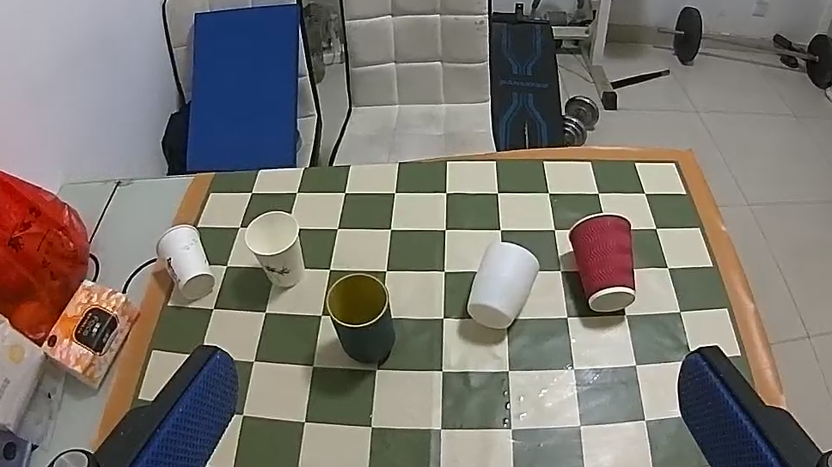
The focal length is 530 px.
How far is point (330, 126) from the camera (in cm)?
166.0
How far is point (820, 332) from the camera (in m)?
1.407
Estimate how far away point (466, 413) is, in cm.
58.2
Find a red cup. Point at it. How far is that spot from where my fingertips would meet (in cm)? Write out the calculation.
Where the fingertips would meet: pixel (462, 344), depth ≈ 12.9 cm
Red cup: pixel (604, 261), depth ≈ 65.6 cm
Ahead = object depth - fingertip depth = 65.6 - 12.9 = 52.7 cm
Right of the fingertips ≈ 18.5 cm
Down from the fingertips ≈ 4.4 cm
Total distance = √(ahead² + right² + down²) = √(52.7² + 18.5² + 4.4²) = 56.0 cm
